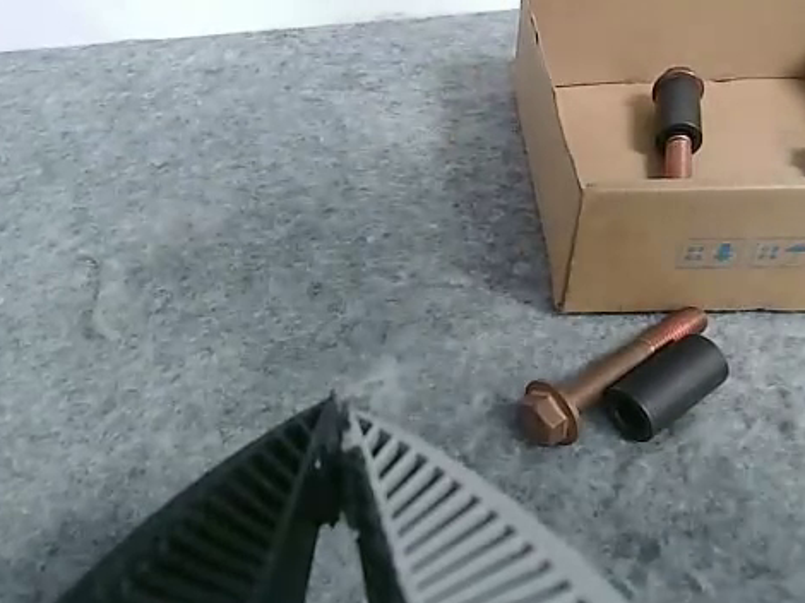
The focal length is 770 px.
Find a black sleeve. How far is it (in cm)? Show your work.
Location: (665, 388)
Opposite edges: (615, 424), (717, 348)
Size in the image = sqrt((717 - 615)^2 + (424 - 348)^2) = 127 px
Real size ≈ 3.7 cm
Depth = focal length * real size / size in the image = 770 * 3.7 / 127 = 22.4 cm
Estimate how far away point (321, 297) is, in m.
0.27
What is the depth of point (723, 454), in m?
0.22
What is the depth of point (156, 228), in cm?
30.3
